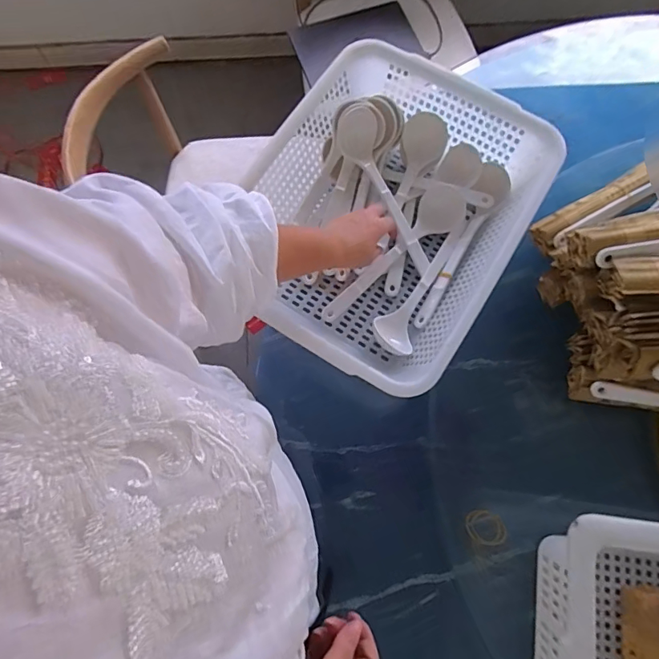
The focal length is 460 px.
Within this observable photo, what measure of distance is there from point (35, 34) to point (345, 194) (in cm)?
188.4

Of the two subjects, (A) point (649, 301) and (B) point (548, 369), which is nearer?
(A) point (649, 301)

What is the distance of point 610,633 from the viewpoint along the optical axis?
0.545 meters

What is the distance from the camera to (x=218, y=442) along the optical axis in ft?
0.813

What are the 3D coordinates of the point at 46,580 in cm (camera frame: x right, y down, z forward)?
(-10.0, 8.9, 16.3)

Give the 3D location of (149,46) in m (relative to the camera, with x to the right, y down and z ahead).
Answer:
(-0.352, -0.554, 0.900)

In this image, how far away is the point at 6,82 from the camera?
76.78 inches

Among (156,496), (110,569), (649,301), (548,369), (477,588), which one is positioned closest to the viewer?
(110,569)

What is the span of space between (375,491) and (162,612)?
455mm

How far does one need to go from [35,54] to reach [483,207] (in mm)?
2058

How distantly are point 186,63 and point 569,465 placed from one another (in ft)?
6.348

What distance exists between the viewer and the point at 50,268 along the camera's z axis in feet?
0.671

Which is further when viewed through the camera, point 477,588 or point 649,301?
point 477,588

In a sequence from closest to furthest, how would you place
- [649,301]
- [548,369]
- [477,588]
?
1. [649,301]
2. [477,588]
3. [548,369]

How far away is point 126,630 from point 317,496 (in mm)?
451

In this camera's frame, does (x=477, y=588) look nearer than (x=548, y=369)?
Yes

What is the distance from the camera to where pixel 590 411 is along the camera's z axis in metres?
0.635

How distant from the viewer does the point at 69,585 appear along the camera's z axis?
169 millimetres

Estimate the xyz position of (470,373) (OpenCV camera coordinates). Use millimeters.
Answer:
(202, 64, 659)

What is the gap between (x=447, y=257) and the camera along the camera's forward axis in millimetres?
688

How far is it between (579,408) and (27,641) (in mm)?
655

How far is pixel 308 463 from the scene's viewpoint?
63.0cm

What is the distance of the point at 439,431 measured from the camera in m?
0.639
